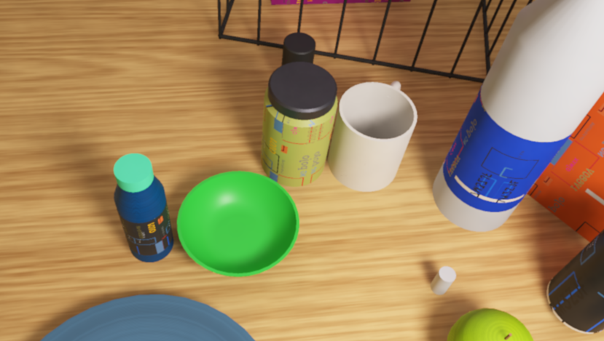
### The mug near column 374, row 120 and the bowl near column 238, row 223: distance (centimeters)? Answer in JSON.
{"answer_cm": 19.3}

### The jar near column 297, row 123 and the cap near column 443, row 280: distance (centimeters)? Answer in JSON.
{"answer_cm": 20.2}

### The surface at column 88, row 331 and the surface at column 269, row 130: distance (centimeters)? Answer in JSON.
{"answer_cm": 24.5}

